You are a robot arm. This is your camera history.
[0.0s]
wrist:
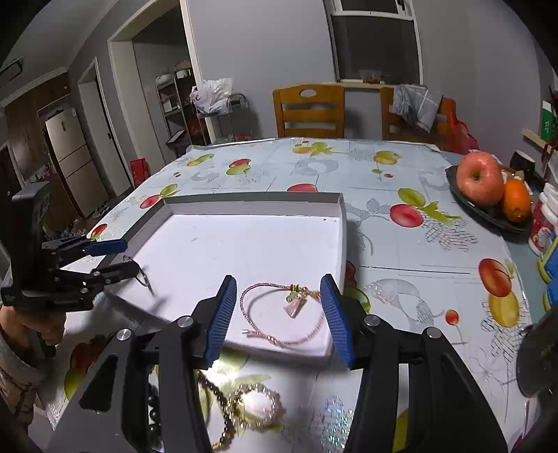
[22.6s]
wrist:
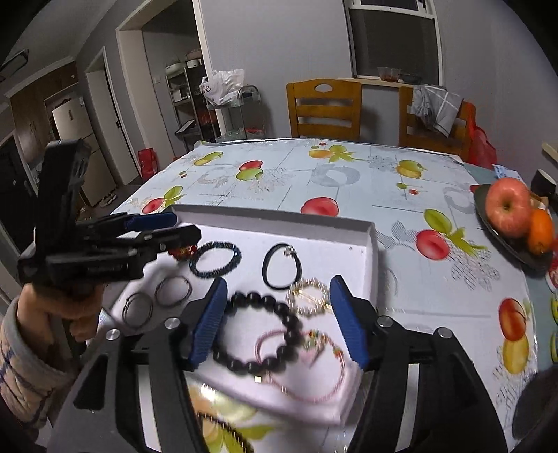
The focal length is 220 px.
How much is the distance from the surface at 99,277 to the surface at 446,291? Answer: The distance of the surface at 99,277 from the surface at 446,291 is about 0.311 metres.
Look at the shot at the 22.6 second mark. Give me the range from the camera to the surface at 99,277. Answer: Measured from the camera, the surface at 99,277 is 0.106 metres away.
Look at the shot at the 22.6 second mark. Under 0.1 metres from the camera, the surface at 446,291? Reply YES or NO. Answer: NO
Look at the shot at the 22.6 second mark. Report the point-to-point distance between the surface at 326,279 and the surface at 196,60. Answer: Going straight from the surface at 326,279 to the surface at 196,60 covers 2.744 metres.
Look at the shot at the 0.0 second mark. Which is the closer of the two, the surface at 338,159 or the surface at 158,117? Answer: Looking at the surface at 338,159 and the surface at 158,117, what sits nearer the lens is the surface at 338,159.
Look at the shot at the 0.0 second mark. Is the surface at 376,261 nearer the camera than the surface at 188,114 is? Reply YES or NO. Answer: YES
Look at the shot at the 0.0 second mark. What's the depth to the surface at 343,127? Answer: The surface at 343,127 lies at roughly 1.020 metres from the camera.
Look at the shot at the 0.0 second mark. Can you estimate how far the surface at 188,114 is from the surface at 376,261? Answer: Measured point to point, the surface at 376,261 and the surface at 188,114 are 2.670 metres apart.
